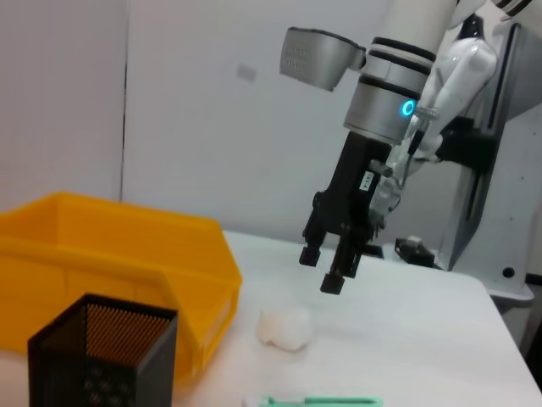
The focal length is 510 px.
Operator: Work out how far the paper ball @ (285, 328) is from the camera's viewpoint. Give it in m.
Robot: 0.529
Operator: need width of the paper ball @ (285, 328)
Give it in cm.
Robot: 6.0
